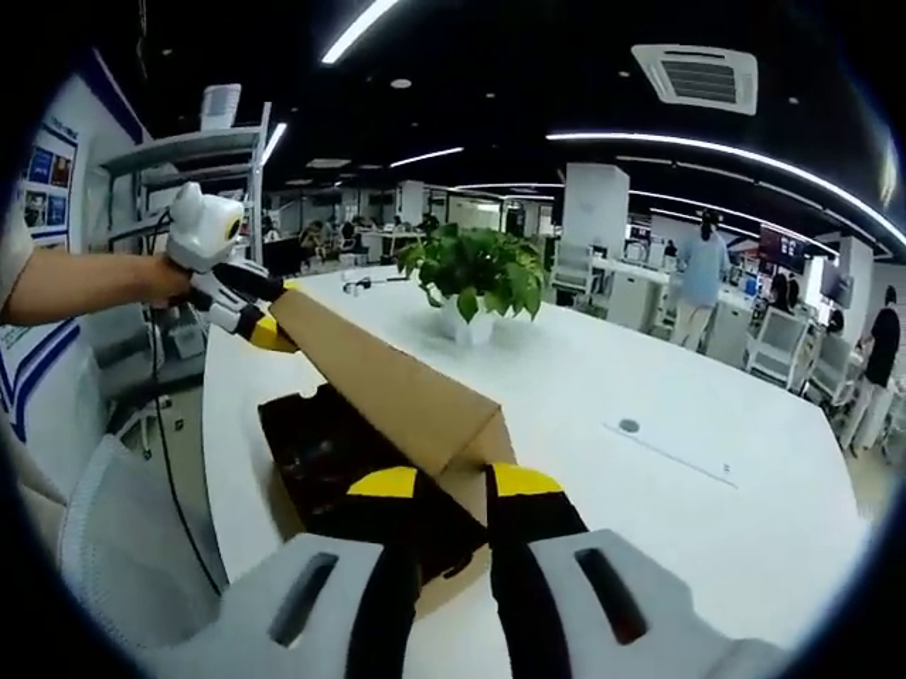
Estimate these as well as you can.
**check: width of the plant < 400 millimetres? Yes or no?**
Yes.

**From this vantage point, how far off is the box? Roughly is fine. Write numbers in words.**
Three hundred thirty-five millimetres.

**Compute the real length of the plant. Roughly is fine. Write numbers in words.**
Three hundred sixty-nine millimetres.

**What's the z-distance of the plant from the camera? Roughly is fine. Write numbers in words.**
Six hundred fifty-four millimetres.

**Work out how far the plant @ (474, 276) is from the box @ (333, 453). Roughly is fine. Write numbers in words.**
Four hundred sixty-nine millimetres.

